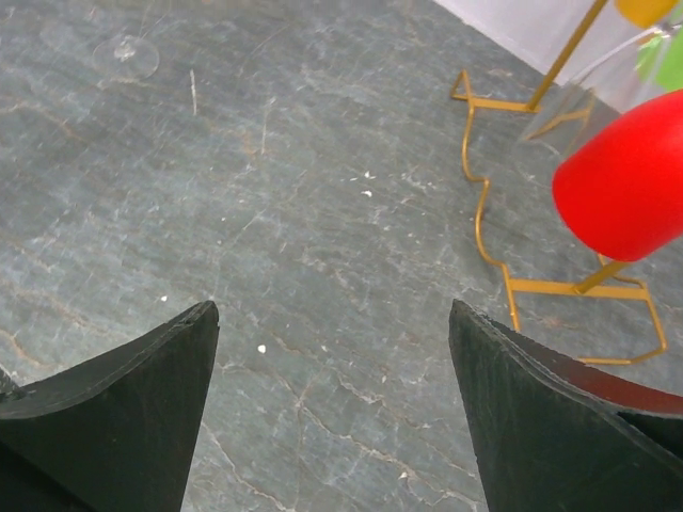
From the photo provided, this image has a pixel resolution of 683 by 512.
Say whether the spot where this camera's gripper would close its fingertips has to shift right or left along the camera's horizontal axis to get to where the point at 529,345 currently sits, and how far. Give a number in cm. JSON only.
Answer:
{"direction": "right", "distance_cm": 4.5}

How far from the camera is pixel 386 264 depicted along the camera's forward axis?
0.464 metres

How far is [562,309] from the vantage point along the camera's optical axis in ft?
1.565

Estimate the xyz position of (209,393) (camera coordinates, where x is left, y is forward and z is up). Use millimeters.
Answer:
(109, 377, -113)

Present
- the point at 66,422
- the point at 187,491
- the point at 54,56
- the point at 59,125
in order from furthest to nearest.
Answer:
1. the point at 54,56
2. the point at 59,125
3. the point at 187,491
4. the point at 66,422

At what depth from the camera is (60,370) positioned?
0.364 m

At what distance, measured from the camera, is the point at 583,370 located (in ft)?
0.294

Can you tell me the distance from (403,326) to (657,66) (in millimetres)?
275

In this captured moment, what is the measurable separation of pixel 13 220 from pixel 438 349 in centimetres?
40.8

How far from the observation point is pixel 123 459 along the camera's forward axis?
8.3cm

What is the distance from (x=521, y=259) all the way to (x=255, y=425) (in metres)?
0.320

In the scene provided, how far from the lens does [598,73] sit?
312mm

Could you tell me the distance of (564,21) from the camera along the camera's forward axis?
611 millimetres

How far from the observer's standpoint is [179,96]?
1.684 ft

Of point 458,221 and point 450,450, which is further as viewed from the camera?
point 458,221

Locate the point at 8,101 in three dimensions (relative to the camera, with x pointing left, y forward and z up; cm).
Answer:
(34.5, 46.9, 16.0)

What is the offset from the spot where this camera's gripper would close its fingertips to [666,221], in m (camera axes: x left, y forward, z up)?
(-0.189, 0.114, 0.037)

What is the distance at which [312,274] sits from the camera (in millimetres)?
443

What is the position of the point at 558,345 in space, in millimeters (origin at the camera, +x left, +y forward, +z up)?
(-215, 457, -89)

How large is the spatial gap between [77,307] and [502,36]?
2.115 feet

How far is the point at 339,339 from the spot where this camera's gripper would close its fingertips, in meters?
0.275

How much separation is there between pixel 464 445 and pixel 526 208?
27.8cm

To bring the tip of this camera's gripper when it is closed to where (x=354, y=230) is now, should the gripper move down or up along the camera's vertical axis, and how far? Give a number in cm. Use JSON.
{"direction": "up", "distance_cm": 4.3}

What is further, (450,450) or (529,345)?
(450,450)

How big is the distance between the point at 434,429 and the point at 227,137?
14.19 inches

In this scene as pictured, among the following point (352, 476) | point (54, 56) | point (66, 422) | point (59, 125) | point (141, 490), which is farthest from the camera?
point (54, 56)

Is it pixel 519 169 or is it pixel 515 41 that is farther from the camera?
pixel 515 41
